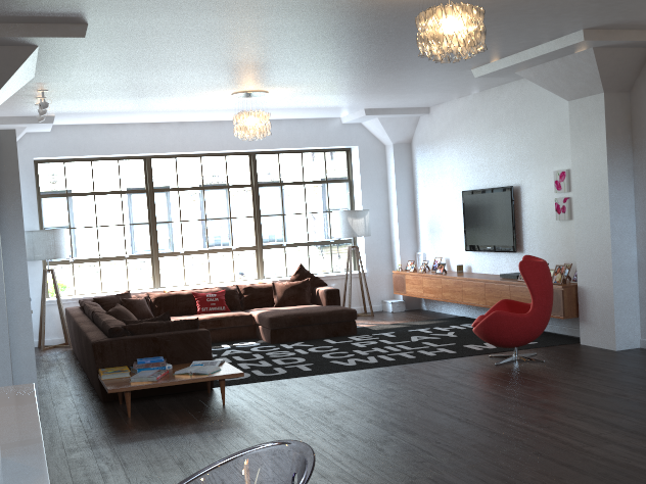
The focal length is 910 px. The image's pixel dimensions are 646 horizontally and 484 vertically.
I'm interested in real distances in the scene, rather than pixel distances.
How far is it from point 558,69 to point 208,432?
5.05 metres

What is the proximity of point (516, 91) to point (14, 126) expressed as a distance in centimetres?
624

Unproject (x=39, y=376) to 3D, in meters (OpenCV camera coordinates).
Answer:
(-3.05, 1.45, 9.79)

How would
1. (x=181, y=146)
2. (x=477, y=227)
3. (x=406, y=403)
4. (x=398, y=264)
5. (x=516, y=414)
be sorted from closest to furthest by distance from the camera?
(x=516, y=414)
(x=406, y=403)
(x=477, y=227)
(x=181, y=146)
(x=398, y=264)

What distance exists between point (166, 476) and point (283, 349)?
5.01 metres

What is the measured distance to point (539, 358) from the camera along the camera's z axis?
8726 millimetres

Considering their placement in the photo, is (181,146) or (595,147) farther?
(181,146)

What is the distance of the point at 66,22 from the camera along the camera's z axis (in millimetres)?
6475

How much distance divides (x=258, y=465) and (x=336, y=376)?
21.3ft

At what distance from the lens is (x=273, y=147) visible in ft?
44.1

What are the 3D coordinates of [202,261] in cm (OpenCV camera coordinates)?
(-178, 30, 1349)

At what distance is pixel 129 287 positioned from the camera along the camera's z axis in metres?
13.2

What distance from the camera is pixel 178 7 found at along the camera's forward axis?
6.22 metres

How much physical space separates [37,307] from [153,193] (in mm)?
2300

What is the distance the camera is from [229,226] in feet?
44.6

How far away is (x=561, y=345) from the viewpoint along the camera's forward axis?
944 cm

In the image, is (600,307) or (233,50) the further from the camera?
(600,307)

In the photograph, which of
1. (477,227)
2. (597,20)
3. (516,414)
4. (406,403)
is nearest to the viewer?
(516,414)

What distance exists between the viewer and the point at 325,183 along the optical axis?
14057 millimetres

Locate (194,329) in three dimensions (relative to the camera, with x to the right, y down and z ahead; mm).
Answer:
(-1187, 811, 8401)

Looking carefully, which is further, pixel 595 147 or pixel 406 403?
pixel 595 147

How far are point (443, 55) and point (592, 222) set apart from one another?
13.4 ft

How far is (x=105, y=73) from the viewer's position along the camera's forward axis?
8.61 metres
